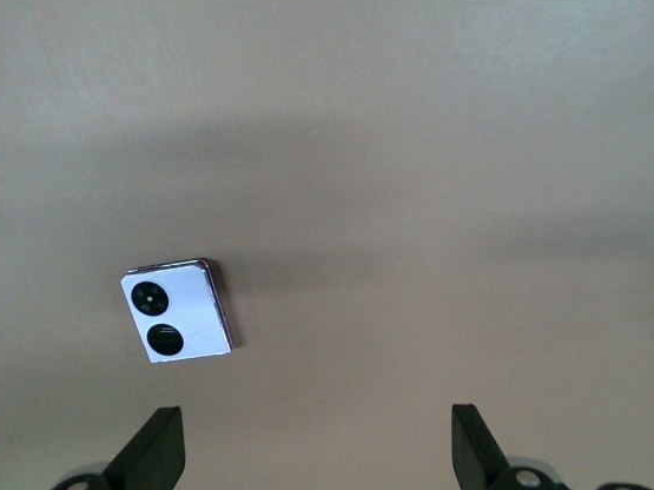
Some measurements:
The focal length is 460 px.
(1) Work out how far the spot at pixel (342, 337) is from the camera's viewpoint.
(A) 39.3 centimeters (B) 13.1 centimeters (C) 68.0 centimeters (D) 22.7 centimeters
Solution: (A) 39.3 centimeters
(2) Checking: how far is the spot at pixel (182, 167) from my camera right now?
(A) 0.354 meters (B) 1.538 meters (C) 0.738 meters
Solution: (A) 0.354 meters
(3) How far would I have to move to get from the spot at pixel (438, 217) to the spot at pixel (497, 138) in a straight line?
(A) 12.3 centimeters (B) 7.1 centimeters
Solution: (B) 7.1 centimeters
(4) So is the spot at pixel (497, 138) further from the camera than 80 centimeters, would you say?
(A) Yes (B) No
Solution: (B) No
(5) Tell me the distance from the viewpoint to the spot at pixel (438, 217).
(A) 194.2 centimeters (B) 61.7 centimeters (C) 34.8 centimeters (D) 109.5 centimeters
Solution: (C) 34.8 centimeters
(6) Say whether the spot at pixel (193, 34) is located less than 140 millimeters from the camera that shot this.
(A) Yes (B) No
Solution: (B) No
